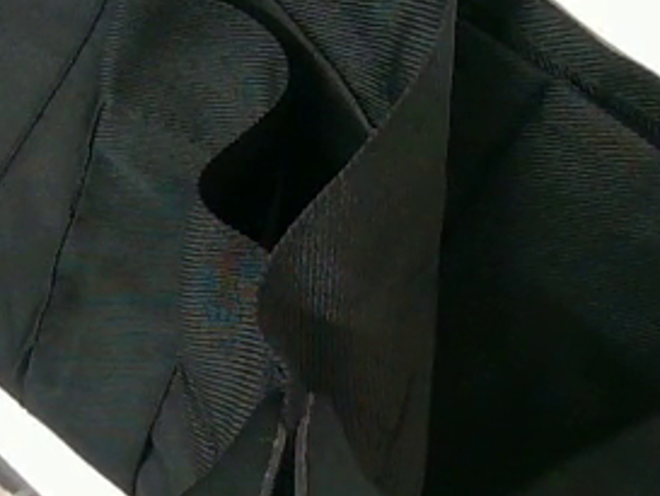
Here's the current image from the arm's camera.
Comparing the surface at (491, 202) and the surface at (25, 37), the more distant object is the surface at (25, 37).
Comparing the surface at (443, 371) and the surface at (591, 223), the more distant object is the surface at (443, 371).
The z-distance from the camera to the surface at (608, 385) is 210 mm.
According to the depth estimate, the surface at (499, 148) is 205 mm from the camera.
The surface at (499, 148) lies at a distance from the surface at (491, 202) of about 12 mm.
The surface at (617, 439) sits 212 mm from the camera.
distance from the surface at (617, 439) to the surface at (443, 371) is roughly 45 mm
